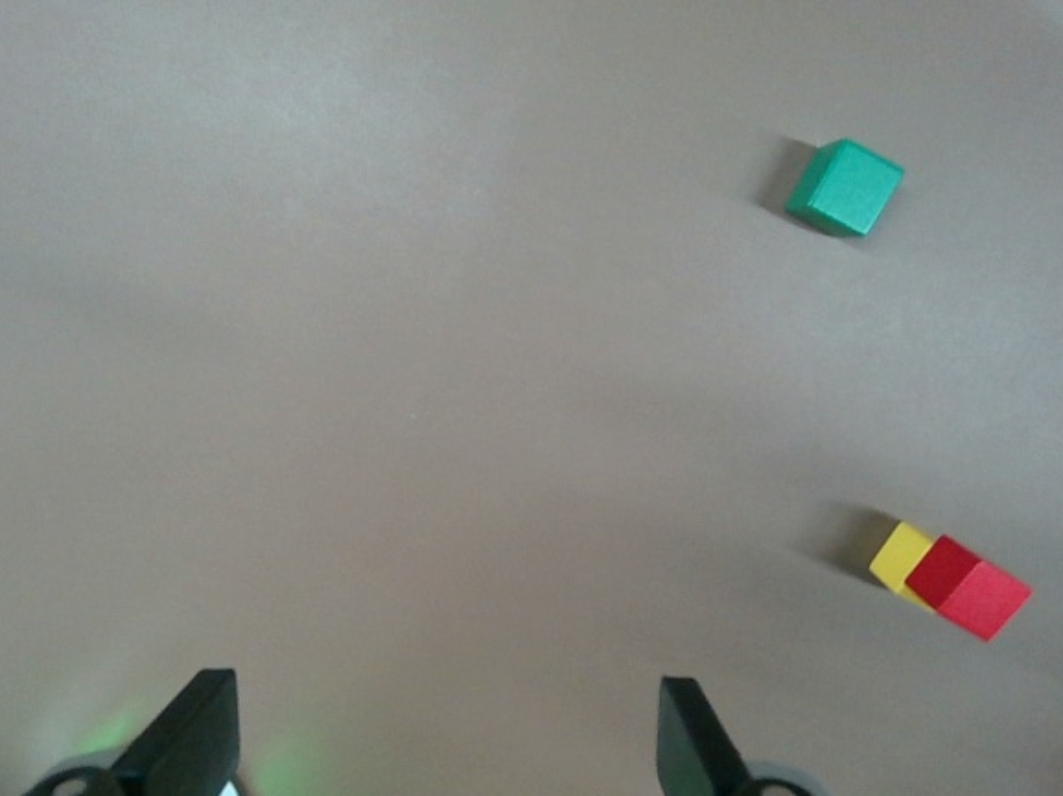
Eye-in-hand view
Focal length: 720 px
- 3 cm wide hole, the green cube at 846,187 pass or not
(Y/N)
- N
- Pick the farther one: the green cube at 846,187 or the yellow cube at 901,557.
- I think the yellow cube.
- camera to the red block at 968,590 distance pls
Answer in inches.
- About 20.0 in.
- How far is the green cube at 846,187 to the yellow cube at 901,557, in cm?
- Estimated: 30.0 cm.
